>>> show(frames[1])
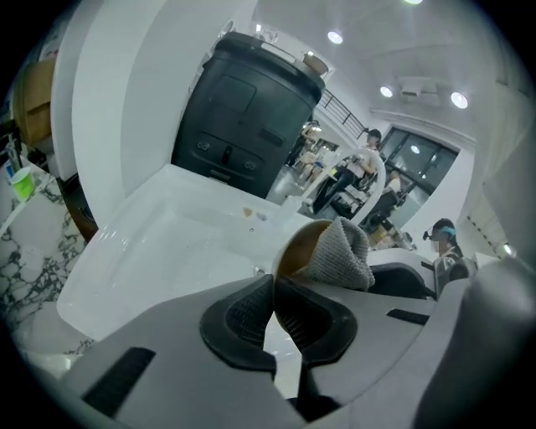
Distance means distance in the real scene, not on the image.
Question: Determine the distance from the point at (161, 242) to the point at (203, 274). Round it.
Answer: roughly 12 centimetres

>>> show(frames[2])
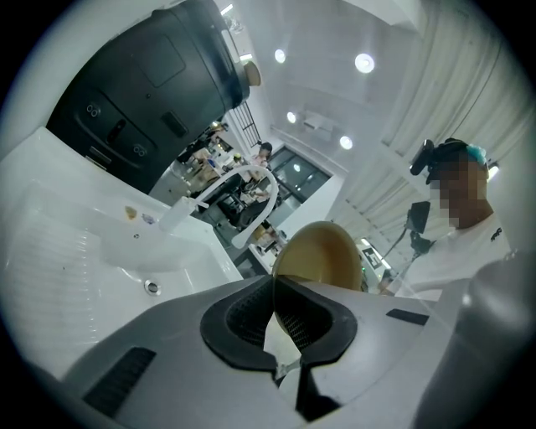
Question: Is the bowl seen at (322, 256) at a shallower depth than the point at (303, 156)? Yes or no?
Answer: yes

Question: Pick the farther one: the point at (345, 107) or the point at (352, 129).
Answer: the point at (352, 129)

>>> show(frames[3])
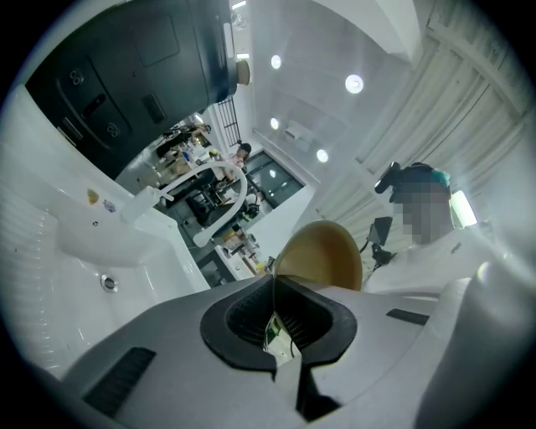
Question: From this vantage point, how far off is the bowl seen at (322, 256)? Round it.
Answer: roughly 14 centimetres

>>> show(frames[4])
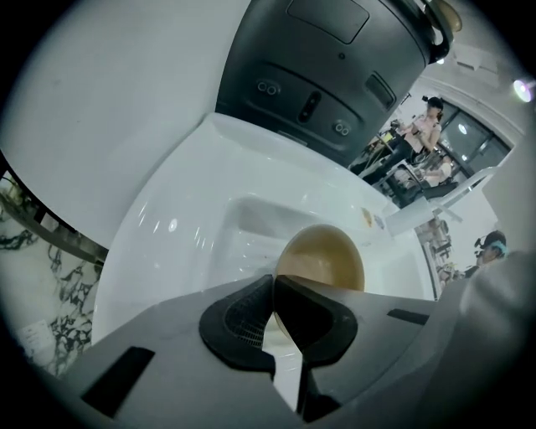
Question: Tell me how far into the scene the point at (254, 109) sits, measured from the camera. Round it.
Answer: roughly 28 centimetres

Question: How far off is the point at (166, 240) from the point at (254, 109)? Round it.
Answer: roughly 36 centimetres

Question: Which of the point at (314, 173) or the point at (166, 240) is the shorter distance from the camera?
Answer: the point at (166, 240)

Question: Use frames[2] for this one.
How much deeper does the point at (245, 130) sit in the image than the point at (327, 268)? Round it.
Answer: roughly 492 centimetres

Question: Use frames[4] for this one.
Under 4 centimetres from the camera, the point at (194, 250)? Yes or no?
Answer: no

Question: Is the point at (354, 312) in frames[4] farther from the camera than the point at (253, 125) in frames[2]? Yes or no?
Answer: no

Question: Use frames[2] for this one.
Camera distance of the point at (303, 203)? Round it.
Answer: roughly 493 centimetres

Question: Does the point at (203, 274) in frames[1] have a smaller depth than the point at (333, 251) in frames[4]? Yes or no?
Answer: no

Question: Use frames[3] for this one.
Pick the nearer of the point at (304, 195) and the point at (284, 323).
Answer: the point at (284, 323)

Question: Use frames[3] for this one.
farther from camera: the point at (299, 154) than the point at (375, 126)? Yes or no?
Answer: yes

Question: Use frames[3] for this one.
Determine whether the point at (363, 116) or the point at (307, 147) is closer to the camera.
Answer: the point at (363, 116)

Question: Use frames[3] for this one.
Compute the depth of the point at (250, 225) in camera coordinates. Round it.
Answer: roughly 497 centimetres

